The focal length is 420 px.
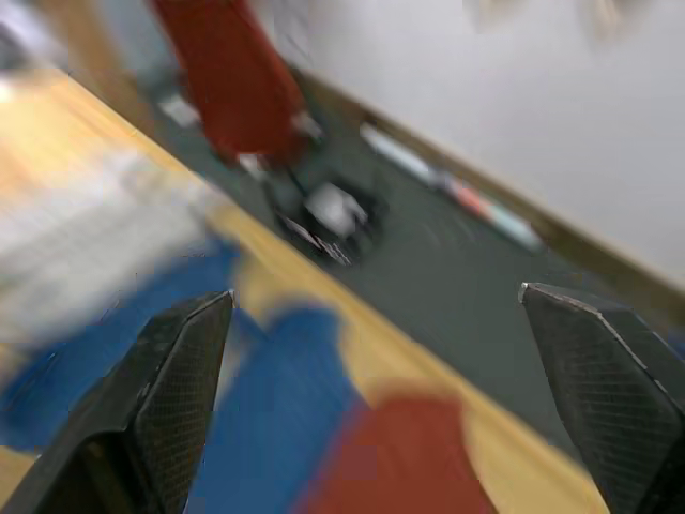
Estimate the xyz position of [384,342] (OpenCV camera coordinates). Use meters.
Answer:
(0.027, 0.053, 0.260)

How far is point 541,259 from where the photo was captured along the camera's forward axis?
3.302ft

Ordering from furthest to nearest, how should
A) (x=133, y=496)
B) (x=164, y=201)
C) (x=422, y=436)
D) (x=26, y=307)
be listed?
(x=164, y=201) > (x=26, y=307) > (x=422, y=436) > (x=133, y=496)

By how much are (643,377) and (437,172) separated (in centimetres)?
110.6

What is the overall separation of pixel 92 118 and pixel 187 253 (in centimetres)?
25.5

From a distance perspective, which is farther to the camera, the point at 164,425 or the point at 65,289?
the point at 65,289

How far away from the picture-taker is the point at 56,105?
461 millimetres

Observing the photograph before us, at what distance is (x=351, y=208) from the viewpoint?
1.050 meters

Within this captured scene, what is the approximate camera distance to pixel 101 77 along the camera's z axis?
454mm

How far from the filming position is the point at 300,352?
0.251 metres

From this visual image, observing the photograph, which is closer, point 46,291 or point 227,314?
point 227,314

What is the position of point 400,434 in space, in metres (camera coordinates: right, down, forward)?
(0.033, 0.098, 0.229)

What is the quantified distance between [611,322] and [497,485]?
0.605 feet

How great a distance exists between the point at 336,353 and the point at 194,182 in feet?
0.629

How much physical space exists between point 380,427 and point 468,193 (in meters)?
0.941

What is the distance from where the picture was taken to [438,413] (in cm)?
23.6

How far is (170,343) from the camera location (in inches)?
2.79

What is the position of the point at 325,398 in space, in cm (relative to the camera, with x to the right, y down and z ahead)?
(-0.9, 8.2, 23.9)

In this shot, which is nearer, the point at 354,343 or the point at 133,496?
the point at 133,496

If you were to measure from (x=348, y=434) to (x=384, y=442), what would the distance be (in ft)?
0.067

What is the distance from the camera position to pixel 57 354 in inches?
10.14

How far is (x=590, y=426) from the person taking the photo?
0.076 meters

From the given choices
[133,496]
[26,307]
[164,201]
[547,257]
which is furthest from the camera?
[547,257]
